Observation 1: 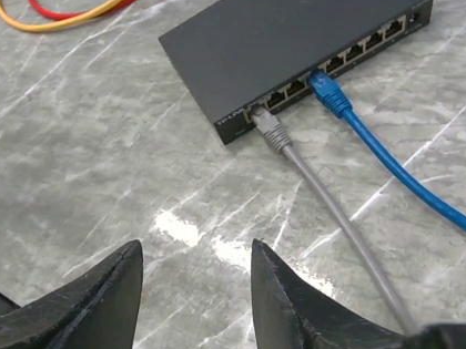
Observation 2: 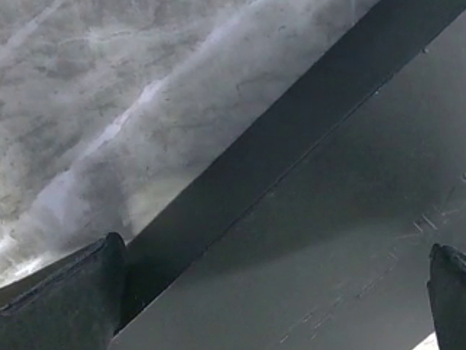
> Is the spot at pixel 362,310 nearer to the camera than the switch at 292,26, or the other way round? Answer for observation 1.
The spot at pixel 362,310
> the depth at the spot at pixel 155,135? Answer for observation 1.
About 315 millimeters
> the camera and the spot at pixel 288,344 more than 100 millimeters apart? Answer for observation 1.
No
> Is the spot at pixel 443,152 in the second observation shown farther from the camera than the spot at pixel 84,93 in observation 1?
No
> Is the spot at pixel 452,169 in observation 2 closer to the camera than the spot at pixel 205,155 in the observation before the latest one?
Yes
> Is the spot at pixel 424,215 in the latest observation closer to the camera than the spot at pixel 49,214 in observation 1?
Yes
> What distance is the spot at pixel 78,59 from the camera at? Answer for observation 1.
About 383 millimeters
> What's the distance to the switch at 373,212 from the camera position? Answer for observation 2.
About 145 millimeters
